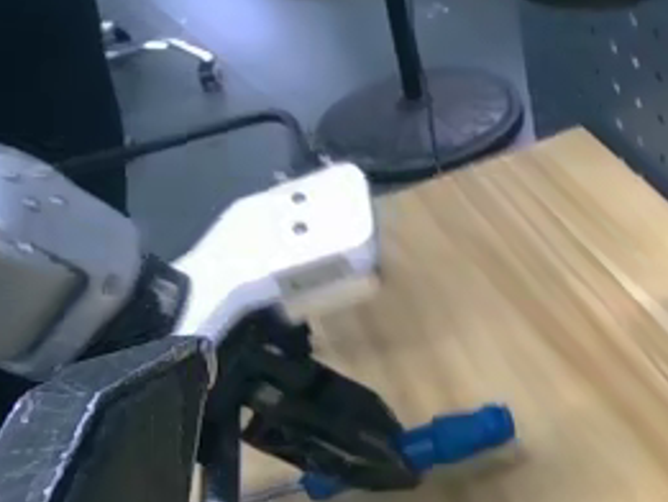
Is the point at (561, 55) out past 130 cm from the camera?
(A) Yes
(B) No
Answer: (B)
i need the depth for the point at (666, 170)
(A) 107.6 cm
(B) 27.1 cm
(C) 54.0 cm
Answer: (C)
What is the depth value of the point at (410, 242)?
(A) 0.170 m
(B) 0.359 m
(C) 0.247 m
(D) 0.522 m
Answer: (D)
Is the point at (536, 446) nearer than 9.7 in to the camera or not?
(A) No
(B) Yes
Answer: (A)
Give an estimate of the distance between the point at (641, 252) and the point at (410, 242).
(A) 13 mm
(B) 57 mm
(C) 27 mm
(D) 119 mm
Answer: (D)
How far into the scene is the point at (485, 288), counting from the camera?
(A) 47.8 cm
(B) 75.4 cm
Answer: (A)
